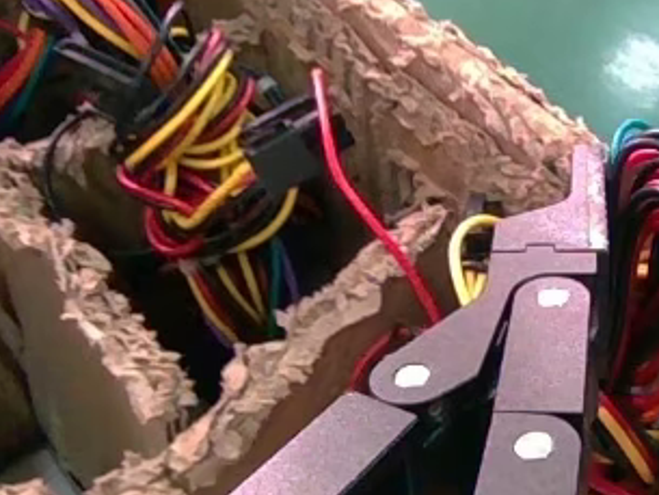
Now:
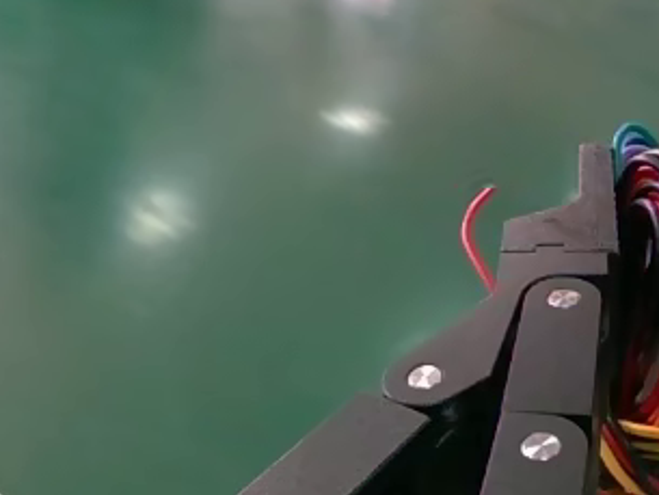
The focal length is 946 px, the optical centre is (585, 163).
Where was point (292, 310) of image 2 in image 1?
out of view
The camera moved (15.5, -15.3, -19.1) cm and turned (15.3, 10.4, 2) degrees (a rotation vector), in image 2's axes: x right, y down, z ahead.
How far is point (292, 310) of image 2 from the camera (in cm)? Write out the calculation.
Match in image 1: out of view, so can't triangulate
Depth: about 185.6 cm
